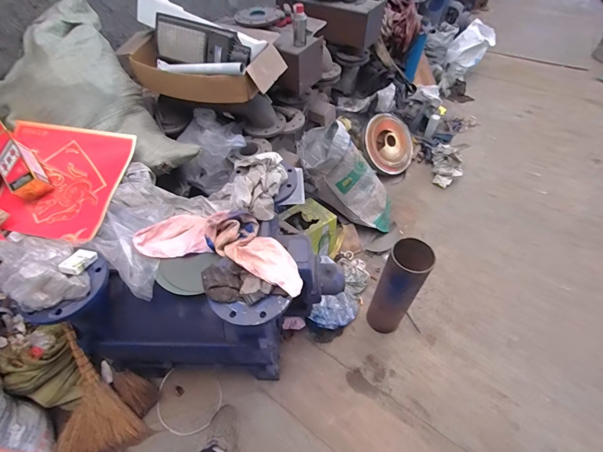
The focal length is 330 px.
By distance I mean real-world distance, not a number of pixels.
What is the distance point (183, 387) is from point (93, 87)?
51.01 inches

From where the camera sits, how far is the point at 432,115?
2.40m

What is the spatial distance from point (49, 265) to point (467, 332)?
5.415 feet

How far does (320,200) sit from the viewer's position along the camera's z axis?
1.76 m

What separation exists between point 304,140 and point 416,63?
123.0 cm

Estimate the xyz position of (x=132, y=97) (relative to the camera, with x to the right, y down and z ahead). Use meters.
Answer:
(-0.754, -0.573, 1.400)

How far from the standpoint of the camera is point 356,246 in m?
1.82

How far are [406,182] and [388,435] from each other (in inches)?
57.79

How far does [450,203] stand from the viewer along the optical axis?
2.07 m

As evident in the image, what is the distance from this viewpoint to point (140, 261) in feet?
3.30

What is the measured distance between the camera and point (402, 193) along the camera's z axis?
7.001 ft

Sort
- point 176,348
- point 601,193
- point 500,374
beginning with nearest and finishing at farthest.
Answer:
point 176,348 < point 500,374 < point 601,193

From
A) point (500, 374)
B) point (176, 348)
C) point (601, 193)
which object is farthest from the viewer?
point (601, 193)

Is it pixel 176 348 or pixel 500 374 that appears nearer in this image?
pixel 176 348

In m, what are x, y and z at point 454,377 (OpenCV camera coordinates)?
(0.641, 0.643, 1.433)

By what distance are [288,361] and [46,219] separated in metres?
1.09

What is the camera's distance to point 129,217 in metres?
1.05

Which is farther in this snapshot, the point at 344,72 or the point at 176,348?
the point at 344,72

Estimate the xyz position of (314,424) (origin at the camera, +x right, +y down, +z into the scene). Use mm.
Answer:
(46, 795, 1321)

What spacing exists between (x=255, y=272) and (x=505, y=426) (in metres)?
1.21

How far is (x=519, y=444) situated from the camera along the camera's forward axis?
129.9 centimetres

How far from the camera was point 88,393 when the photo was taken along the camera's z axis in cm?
119.6
